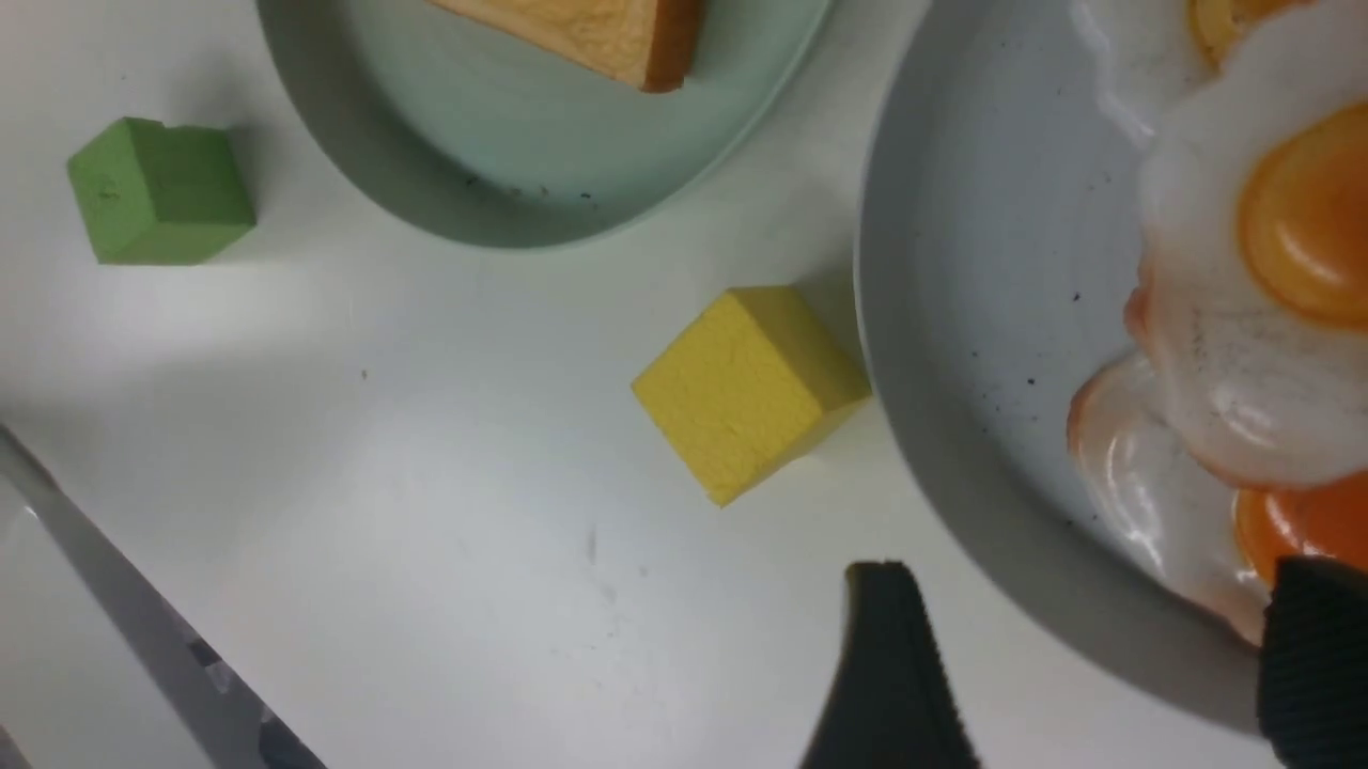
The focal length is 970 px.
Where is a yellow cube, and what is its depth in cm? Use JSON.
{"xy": [752, 386], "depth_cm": 20.6}
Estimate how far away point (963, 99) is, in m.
0.207
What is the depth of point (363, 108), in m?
0.284
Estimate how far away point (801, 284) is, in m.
0.236
